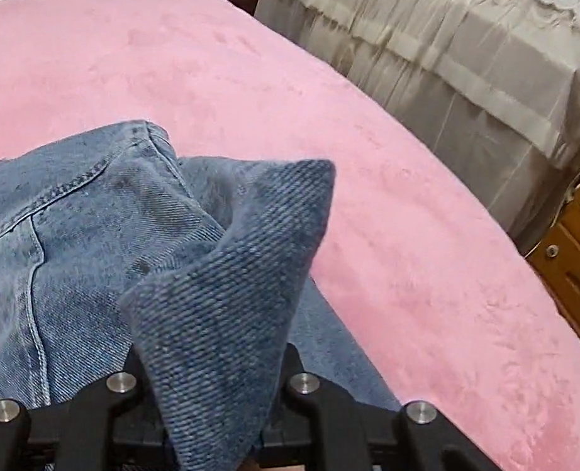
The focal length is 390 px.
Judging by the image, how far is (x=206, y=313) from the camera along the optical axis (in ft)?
0.224

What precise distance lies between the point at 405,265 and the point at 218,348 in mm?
365

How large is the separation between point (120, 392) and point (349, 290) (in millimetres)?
309

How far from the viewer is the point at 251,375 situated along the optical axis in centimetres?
7.0

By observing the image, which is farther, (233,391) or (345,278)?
(345,278)

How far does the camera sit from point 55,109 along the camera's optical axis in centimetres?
45.8

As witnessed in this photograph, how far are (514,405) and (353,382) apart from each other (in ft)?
0.851

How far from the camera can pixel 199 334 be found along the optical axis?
0.221ft

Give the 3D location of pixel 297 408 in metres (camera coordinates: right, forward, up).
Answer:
(0.003, 0.076, -0.036)

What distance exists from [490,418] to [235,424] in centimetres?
34.0

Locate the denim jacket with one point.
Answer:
(51, 270)

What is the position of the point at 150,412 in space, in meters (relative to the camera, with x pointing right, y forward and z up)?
(-0.026, 0.067, -0.035)

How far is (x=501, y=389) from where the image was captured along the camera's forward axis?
0.328 meters

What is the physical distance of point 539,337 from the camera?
1.245 feet

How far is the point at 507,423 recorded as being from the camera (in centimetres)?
30.0

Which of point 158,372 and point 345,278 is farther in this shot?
point 345,278

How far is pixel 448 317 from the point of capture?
1.214 ft

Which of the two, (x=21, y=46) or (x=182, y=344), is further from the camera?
(x=21, y=46)

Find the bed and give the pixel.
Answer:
(385, 182)
